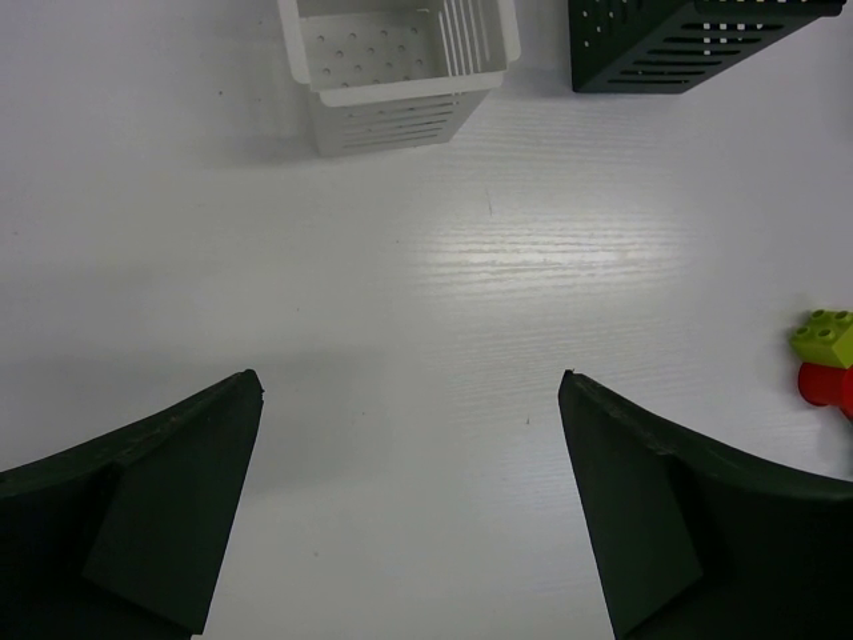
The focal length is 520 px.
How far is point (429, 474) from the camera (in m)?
0.310
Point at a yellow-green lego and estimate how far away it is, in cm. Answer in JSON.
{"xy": [821, 340], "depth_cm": 32.6}
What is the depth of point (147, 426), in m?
0.102
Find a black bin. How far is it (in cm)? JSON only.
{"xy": [632, 46], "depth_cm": 24.5}
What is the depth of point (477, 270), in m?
0.306
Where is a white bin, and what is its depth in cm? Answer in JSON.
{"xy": [395, 72], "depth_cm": 28.8}
